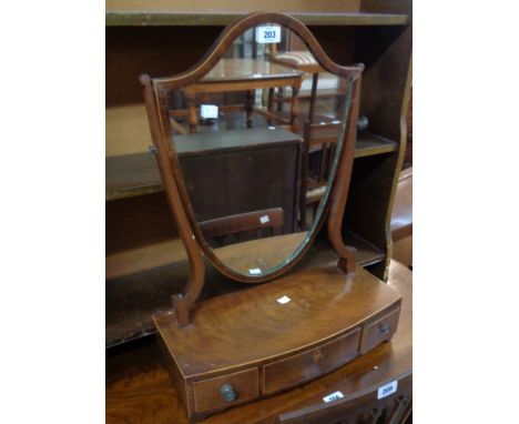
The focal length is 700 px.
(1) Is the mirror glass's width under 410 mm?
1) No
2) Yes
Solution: 2) Yes
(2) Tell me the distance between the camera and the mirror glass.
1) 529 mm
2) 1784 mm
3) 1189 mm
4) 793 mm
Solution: 3) 1189 mm
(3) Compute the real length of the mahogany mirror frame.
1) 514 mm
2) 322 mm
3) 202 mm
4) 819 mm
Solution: 1) 514 mm
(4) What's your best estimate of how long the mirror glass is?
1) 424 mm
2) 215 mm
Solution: 1) 424 mm
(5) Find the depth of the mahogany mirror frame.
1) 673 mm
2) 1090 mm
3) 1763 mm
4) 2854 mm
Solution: 2) 1090 mm
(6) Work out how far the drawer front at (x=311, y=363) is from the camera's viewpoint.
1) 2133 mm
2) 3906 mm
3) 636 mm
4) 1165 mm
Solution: 4) 1165 mm
